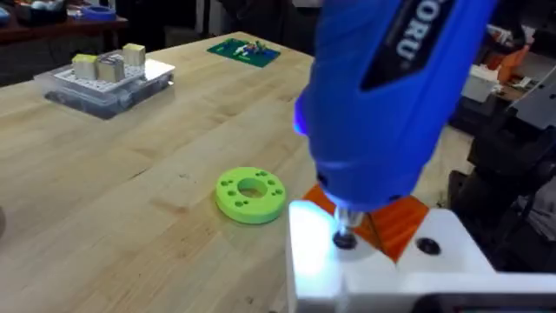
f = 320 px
Question: If I'm looking through this camera, how far away is pixel 202,30?
Answer: approx. 255.1 centimeters

Question: How far away from the viewer does the green circuit board at pixel 245,50 sit?
Answer: approx. 89.5 centimeters

Question: Quick sanity check: the lime-green disc at pixel 250,193 more than 30 centimeters out from the camera? True or false?
Answer: true

Question: How far is pixel 292,196 from me, looking through this camera?
Answer: approx. 43.0 centimeters

Question: Which one is farther, camera-wise: pixel 231,188 or pixel 210,54?
Answer: pixel 210,54

Question: Find the distance between pixel 280,56 and the camera.
Answer: approx. 93.3 centimeters

Question: Estimate, in the real 3D scene, the distance from the lime-green disc at pixel 250,193 to the green circuit board at pixel 245,50.
Answer: approx. 59.9 centimeters

Question: Given pixel 173,42 and pixel 532,254, return the one closer to the camera.
Answer: pixel 532,254

